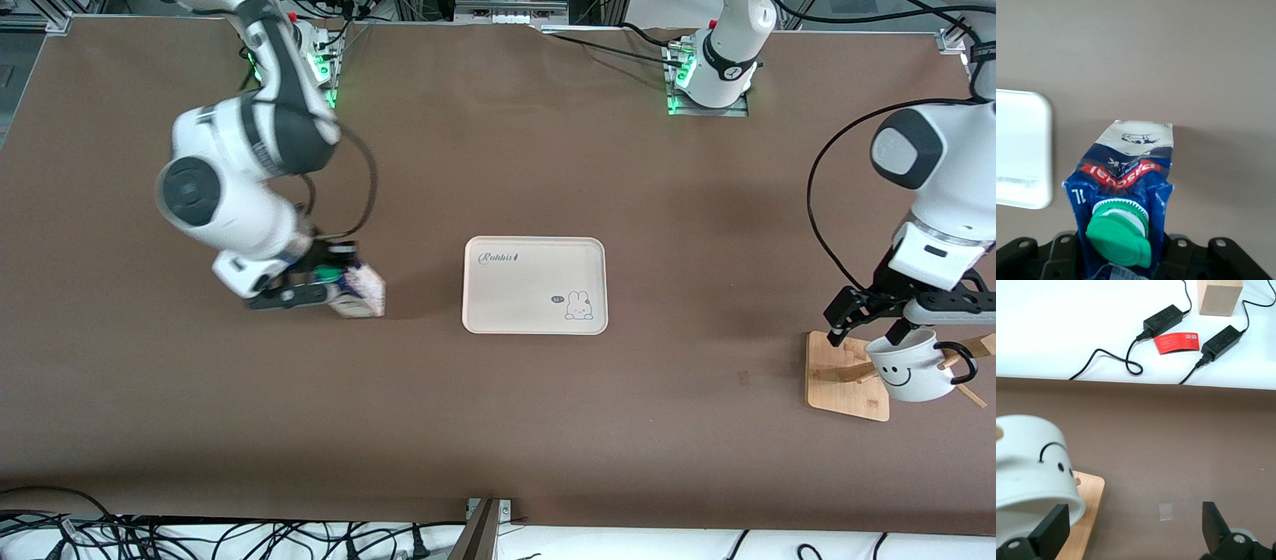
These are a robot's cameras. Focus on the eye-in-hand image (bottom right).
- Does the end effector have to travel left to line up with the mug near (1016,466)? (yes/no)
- yes
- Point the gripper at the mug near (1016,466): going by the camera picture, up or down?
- up
